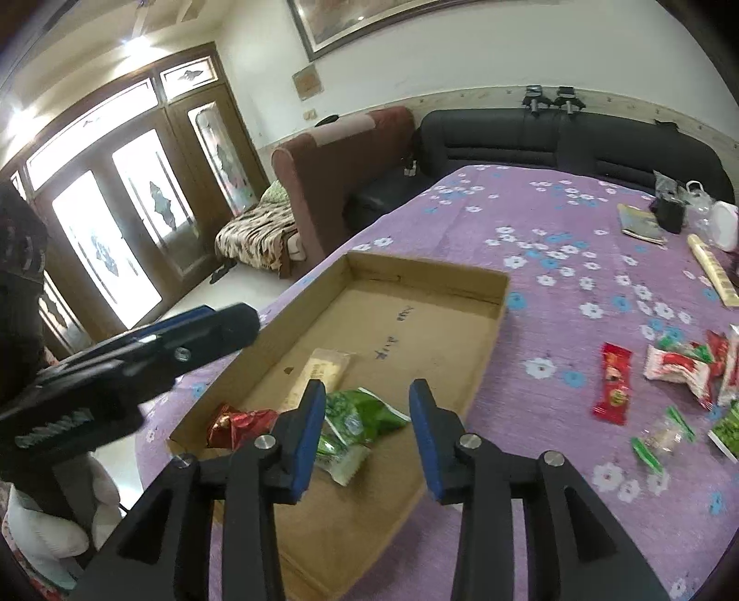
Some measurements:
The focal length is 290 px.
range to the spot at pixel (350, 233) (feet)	4.9
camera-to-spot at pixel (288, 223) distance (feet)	5.8
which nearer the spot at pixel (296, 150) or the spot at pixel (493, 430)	spot at pixel (493, 430)
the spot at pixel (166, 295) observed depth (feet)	7.8
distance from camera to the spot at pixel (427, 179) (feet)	4.7
